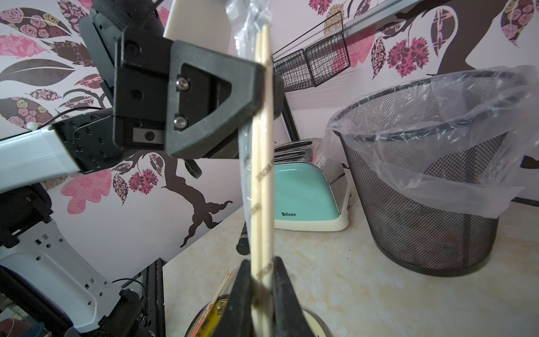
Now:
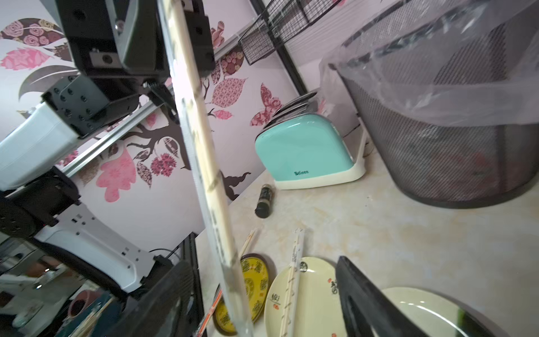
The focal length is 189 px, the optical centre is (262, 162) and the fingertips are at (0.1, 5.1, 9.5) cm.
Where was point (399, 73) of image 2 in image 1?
[396, 157]
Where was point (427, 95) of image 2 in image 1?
[417, 180]
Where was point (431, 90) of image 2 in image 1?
[421, 177]
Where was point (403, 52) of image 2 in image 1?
[402, 143]
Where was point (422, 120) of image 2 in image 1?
[410, 198]
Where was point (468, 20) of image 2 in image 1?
[455, 136]
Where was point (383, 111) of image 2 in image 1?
[376, 179]
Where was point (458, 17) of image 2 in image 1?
[448, 131]
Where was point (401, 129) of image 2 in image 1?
[389, 198]
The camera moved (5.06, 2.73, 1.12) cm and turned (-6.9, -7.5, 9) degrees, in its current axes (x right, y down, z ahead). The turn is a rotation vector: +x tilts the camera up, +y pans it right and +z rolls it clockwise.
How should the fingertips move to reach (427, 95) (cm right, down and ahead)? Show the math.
Match in image 1: (417, 180)
Lens distortion: small
With the camera's turn undone = (417, 180) rotated by (6.9, 7.5, -9) degrees = (464, 128)
Disparity in x = 464 - 427 = 37 px
Pixels from centre = 464 - 262 = 202 px
Depth = (focal length * move right - pixels from centre * move ahead) / disparity = (189 * 5.06 - 202 * 1.12) / 37 = (956.34 - 226.24) / 37 = 730.1 / 37 = 19.7 cm
Right of the camera: about 17.3 cm
Down from the camera: about -6.5 cm
Offset = (right, down, depth) - fingertips = (17.3, -6.5, 19.7) - (0.1, 5.1, 9.5) = (17.2, -11.6, 10.2) cm
Between the fingers? no
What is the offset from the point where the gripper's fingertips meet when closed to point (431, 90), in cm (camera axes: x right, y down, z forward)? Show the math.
Match in image 1: (421, 177)
Lens distortion: small
With the camera's turn undone = (421, 177) rotated by (6.9, 7.5, -9) degrees = (468, 124)
Disparity in x = 468 - 431 = 37 px
Pixels from centre = 468 - 262 = 206 px
Depth = (focal length * move right - pixels from centre * move ahead) / disparity = (189 * 5.06 - 206 * 1.12) / 37 = (956.34 - 230.72) / 37 = 725.62 / 37 = 19.6 cm
Right of the camera: about 17.6 cm
Down from the camera: about -7.0 cm
Offset = (right, down, depth) - fingertips = (17.6, -7.0, 19.6) - (0.1, 5.1, 9.5) = (17.5, -12.1, 10.1) cm
Between the fingers? no
